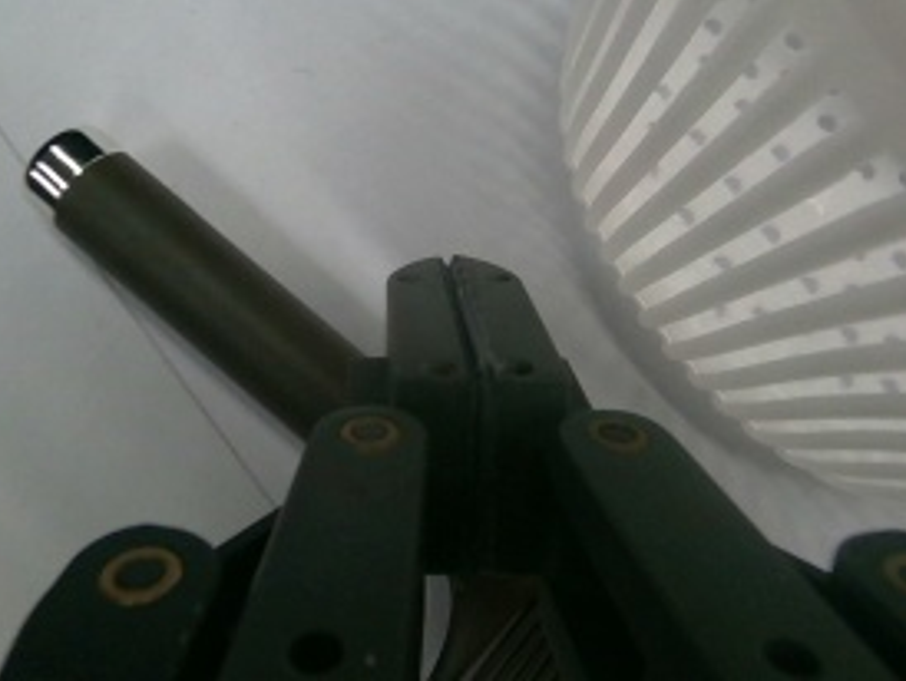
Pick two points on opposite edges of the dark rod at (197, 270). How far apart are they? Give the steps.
Physical span ≈ 1.8 cm
Edge pixels: (159, 316), (226, 238)
Apparent span = sqrt((226 - 159)^2 + (316 - 238)^2) = 103 px
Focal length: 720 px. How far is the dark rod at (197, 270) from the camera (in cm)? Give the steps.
Distance from the camera = focal length * physical span / apparent span = 720 * 1.8 / 103 = 12.6 cm
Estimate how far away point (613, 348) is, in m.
0.14
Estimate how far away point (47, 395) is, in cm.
14.0
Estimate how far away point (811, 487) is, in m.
0.13
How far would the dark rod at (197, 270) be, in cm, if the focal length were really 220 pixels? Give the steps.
Distance from the camera = focal length * physical span / apparent span = 220 * 1.8 / 103 = 3.8 cm
